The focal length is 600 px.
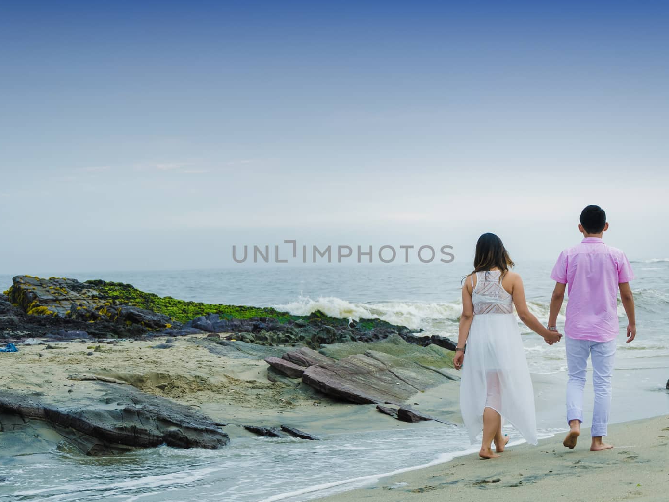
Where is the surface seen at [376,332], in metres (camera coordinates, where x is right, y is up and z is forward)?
(1.10, -2.13, 15.70)

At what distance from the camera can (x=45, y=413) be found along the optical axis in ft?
20.6

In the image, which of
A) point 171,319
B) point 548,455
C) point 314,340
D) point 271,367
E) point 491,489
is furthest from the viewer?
point 171,319

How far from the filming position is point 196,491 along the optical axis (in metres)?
4.88

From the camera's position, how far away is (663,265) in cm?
6052

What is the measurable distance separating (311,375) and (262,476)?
139 inches

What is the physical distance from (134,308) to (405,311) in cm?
1244

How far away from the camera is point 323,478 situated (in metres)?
5.18

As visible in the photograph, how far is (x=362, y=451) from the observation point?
6.24 metres

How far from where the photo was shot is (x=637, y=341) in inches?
673

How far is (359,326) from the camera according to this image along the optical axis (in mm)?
17693

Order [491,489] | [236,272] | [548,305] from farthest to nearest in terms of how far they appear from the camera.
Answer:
[236,272] > [548,305] > [491,489]

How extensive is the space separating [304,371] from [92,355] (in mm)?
3515

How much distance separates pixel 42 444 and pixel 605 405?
522 cm

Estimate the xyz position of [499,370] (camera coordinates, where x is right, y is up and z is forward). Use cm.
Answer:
(138, -100, 499)

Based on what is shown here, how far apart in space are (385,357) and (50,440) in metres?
6.01

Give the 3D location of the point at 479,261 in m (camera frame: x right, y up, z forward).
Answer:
(1.24, -0.09, 5.10)

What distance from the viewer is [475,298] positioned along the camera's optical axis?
16.6 ft

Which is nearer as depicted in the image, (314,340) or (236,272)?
(314,340)

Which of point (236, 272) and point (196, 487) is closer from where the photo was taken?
point (196, 487)

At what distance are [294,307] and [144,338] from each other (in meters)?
13.3

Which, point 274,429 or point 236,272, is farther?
point 236,272

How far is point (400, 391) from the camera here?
935cm
